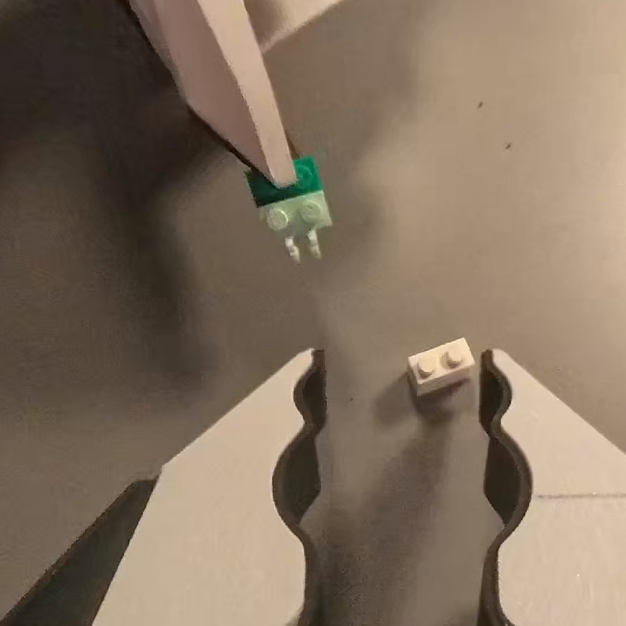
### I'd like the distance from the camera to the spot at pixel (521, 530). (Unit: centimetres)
8 cm.

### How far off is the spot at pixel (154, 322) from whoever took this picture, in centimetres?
18 cm.

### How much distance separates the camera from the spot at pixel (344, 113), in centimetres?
20 cm.

